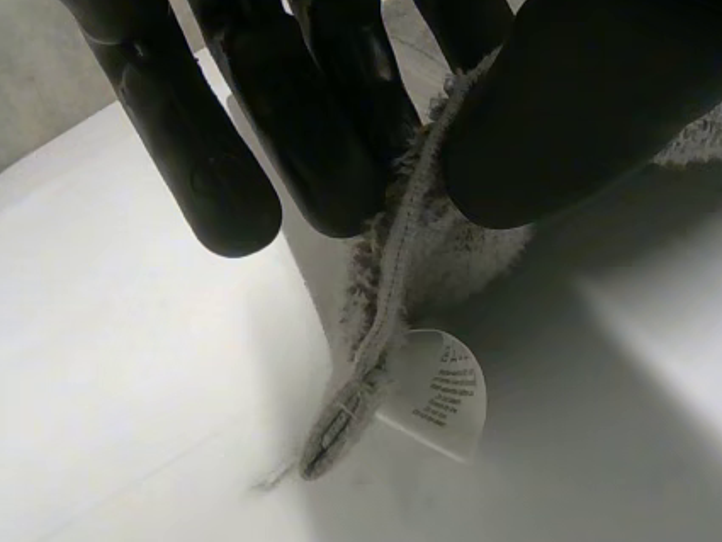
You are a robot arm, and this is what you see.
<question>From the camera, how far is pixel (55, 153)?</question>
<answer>628 mm</answer>
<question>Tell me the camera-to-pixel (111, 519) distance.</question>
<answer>212 mm</answer>
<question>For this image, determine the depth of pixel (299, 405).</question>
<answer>207 mm</answer>
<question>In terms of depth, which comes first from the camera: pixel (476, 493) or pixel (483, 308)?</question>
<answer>pixel (476, 493)</answer>
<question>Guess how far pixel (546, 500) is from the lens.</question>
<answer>144 mm</answer>
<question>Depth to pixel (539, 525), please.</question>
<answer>141 mm</answer>
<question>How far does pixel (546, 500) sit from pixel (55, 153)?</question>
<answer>600 mm</answer>
